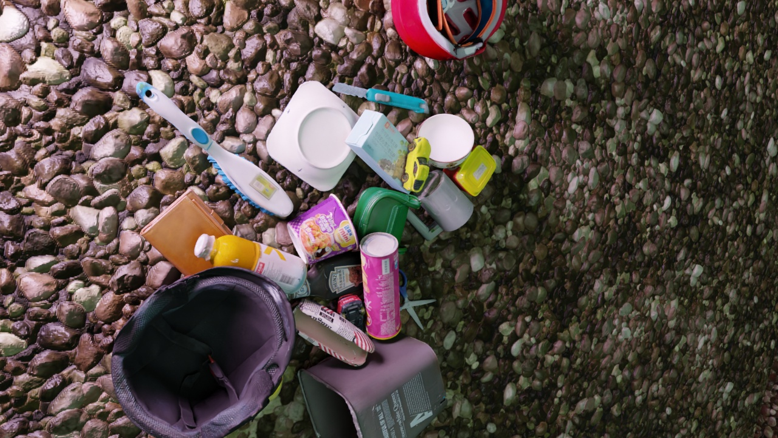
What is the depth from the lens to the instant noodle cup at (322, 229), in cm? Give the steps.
Edges: (294, 246), (350, 218)
Real span parallel to the image plane ≈ 11.2 cm
Span in pixels = √((350 − 294)² + (246 − 218)²) = 63 px
Focal length ≈ 560 px
Distance = focal length × real span ÷ span in pixels = 560 × 11.2 ÷ 63 = 99.6 cm
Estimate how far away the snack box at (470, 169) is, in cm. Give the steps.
Edges: (457, 186), (491, 155)
Real span parallel to the image plane ≈ 9.6 cm
Span in pixels = √((491 − 457)² + (186 − 155)²) = 46 px
Distance = focal length × real span ÷ span in pixels = 560 × 9.6 ÷ 46 = 116.9 cm
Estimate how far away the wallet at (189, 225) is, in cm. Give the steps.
Edges: (158, 214), (212, 266)
Real span parallel to the image plane ≈ 12.3 cm
Span in pixels = √((212 − 158)² + (266 − 214)²) = 75 px
Distance = focal length × real span ÷ span in pixels = 560 × 12.3 ÷ 75 = 91.8 cm
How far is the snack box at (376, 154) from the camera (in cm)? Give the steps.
Edges: (348, 134), (409, 192)
Real span parallel to the image plane ≈ 15.8 cm
Span in pixels = √((409 − 348)² + (192 − 134)²) = 84 px
Distance = focal length × real span ÷ span in pixels = 560 × 15.8 ÷ 84 = 105.3 cm
